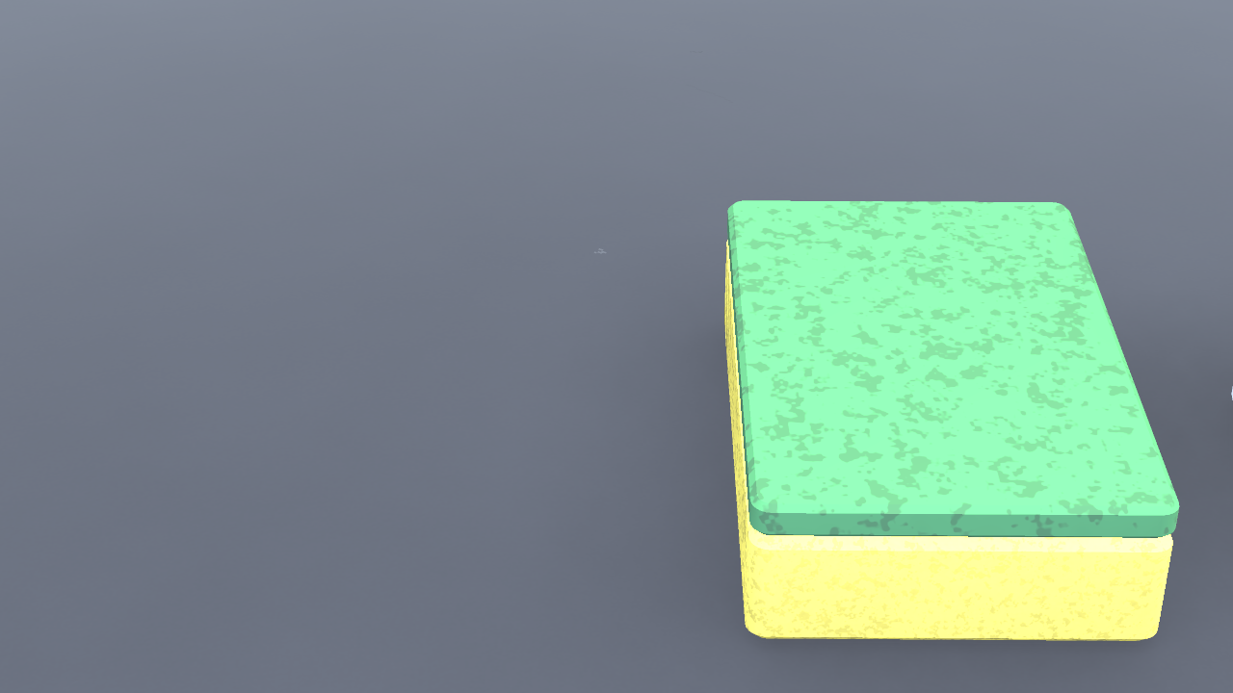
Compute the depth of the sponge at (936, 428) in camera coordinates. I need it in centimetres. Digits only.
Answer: 33.2
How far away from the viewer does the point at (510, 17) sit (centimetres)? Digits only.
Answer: 54.4
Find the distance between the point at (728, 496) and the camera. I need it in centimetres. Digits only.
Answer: 36.3
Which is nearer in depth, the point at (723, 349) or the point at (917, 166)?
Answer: point at (723, 349)
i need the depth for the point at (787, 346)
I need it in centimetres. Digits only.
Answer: 35.3
